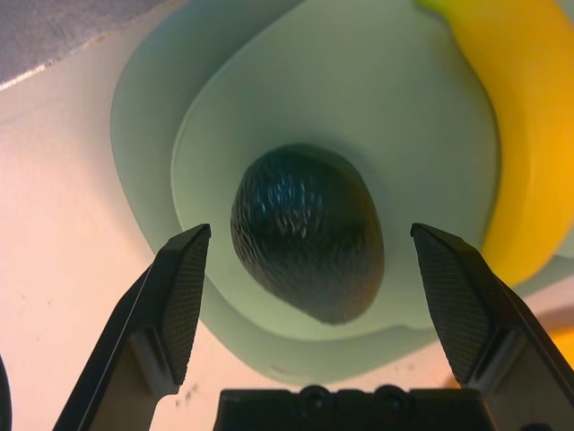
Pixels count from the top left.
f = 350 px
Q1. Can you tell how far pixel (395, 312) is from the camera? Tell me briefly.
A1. Pixel (395, 312) lies at roughly 191 mm from the camera.

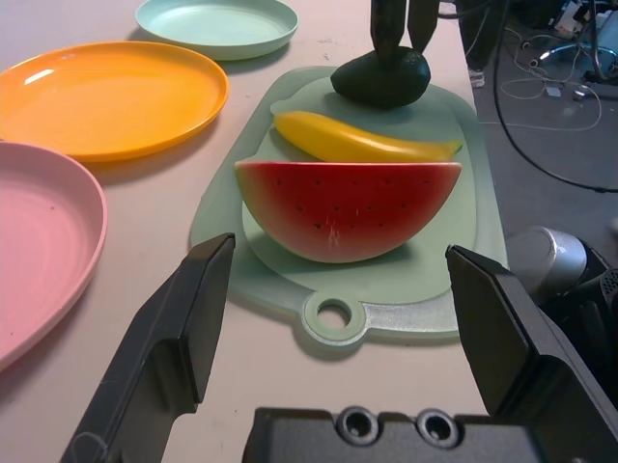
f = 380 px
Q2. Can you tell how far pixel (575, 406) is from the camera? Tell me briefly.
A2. Pixel (575, 406) lies at roughly 72 mm from the camera.

